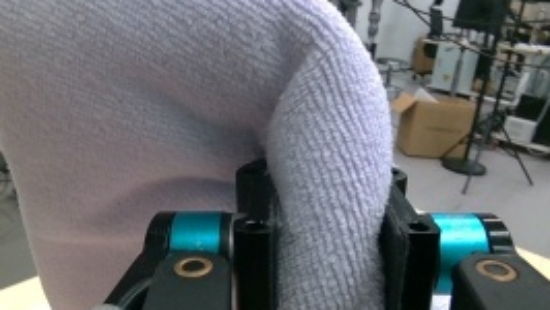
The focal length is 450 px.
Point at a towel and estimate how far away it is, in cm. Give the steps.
Pixel: (176, 135)
Edge pixels: (23, 215), (391, 143)
Size in pixels = sqrt((391 - 23)^2 + (215 - 143)^2) = 375 px
Physical size: about 8.4 cm
Distance from the camera = focal length * physical size / size in pixels = 450 * 8.4 / 375 = 10.1 cm
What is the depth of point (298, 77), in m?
0.083
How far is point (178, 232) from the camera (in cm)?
8.4
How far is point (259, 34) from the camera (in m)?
0.082
